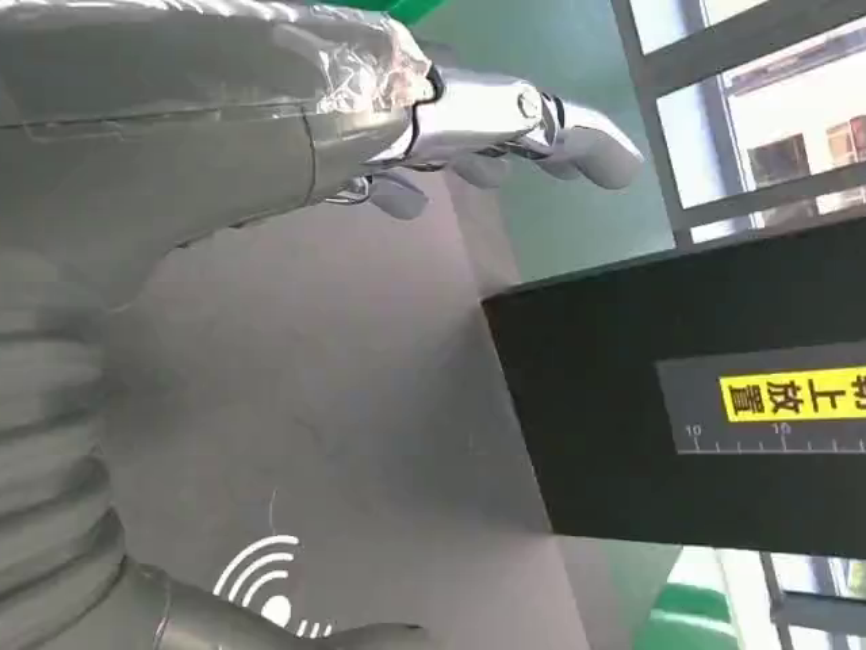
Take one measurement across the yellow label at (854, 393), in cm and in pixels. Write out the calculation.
Real span ≈ 1.8 cm
Edge pixels: (854, 368), (855, 418)
Apparent span = √((855 − 854)² + (418 − 368)²) = 50 px
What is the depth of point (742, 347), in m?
0.222
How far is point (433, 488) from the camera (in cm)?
25.2
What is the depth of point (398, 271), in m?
0.252
